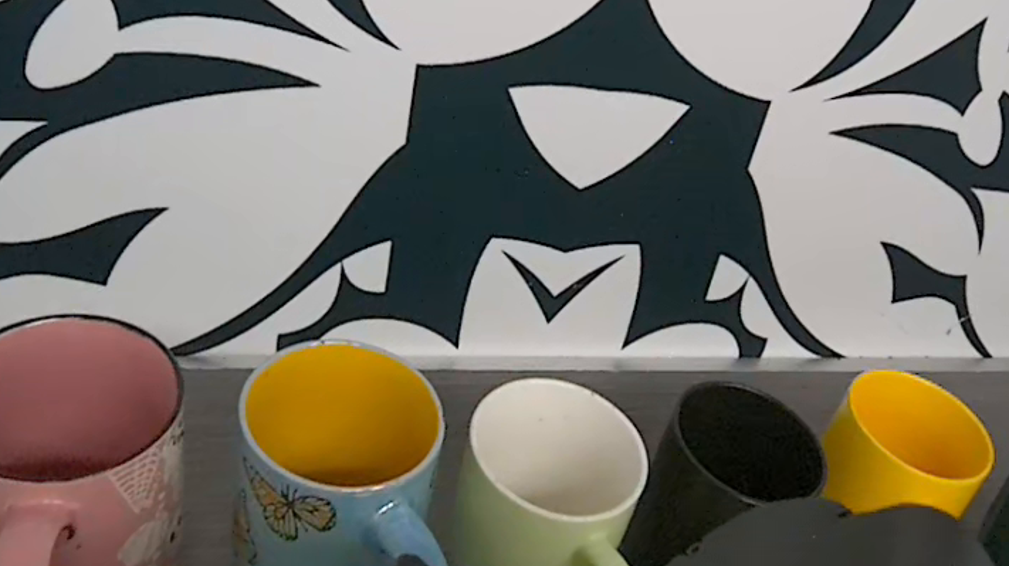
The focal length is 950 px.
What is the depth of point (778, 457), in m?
0.506
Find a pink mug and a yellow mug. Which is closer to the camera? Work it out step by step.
Pink mug: pixel (61, 399), depth ≈ 40.1 cm
Yellow mug: pixel (931, 440), depth ≈ 54.7 cm
Comparison: 40.1 < 54.7
Answer: pink mug
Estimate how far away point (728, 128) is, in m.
0.615
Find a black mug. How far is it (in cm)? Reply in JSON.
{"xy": [742, 451], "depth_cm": 51.8}
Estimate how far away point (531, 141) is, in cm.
58.2
